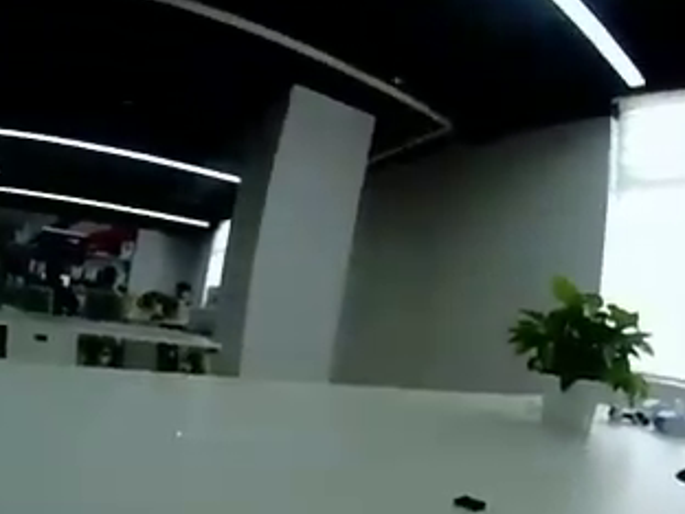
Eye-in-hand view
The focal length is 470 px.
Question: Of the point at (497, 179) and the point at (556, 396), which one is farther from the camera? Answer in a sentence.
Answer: In this photo, of the point at (556, 396) and the point at (497, 179), the more distant one is the point at (497, 179).

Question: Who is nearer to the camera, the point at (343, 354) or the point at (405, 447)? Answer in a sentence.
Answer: Of the point at (343, 354) and the point at (405, 447), the one in front from the camera's view is the point at (405, 447).

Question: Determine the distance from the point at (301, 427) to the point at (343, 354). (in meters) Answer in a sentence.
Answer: A straight line from the point at (301, 427) to the point at (343, 354) would be 3.686 meters long.

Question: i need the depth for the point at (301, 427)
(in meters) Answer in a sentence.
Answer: From where the picture was taken, the point at (301, 427) is about 0.672 meters away.

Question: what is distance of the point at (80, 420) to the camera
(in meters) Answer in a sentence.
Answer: The range from the camera to the point at (80, 420) is 0.515 meters.

